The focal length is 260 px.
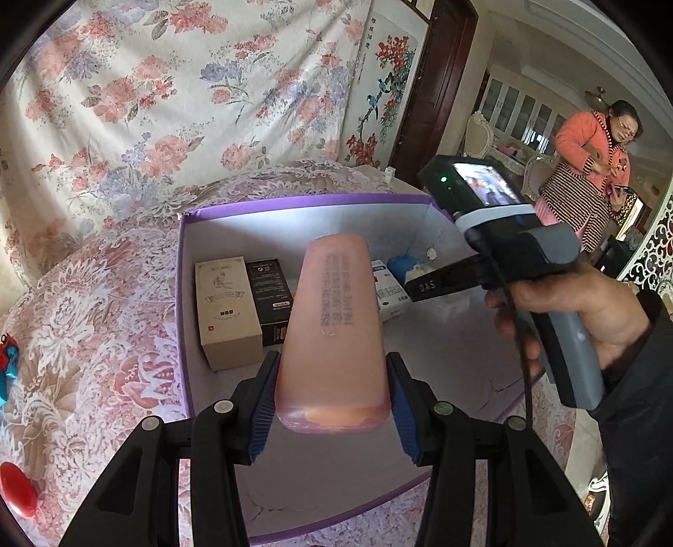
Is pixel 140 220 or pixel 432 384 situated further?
pixel 140 220

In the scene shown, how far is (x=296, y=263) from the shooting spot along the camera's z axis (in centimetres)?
29.4

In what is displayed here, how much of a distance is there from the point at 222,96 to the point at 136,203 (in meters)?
0.35

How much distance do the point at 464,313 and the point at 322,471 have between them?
0.25 m

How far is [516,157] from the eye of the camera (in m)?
2.25

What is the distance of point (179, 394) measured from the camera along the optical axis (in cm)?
20.1

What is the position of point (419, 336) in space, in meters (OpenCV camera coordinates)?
(0.103, 0.053, 0.291)

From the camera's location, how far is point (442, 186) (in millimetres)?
145

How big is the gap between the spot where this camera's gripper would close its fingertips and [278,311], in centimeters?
11.3

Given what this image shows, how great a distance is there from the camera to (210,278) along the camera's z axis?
0.22 metres

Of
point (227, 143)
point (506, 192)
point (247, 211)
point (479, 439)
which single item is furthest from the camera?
point (227, 143)

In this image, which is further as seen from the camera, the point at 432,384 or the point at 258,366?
the point at 432,384

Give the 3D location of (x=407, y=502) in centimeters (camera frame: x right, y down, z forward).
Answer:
(6.7, 18.8, 16.7)

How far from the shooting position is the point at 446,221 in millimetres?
294

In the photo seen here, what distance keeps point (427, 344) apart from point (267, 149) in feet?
2.51

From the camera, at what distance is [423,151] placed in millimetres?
2019

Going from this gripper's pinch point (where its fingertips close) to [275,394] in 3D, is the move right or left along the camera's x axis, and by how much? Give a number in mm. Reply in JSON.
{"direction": "left", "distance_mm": 23}

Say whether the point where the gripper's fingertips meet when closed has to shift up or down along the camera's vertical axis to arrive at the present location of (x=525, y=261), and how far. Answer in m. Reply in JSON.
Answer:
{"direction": "up", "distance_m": 0.052}

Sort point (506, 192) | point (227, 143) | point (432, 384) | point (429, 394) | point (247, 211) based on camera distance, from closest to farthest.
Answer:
point (429, 394), point (506, 192), point (247, 211), point (432, 384), point (227, 143)

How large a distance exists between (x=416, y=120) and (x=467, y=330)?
2001mm

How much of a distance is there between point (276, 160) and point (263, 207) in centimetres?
69.7

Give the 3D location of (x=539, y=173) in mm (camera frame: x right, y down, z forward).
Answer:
(1933, -1093, 1655)

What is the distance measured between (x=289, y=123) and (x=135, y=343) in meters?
0.80

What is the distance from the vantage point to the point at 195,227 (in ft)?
0.68

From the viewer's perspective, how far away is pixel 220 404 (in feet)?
0.25

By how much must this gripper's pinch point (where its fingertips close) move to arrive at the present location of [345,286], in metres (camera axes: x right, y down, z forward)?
(0.008, -0.037, 0.011)

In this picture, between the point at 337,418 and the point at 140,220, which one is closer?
the point at 337,418
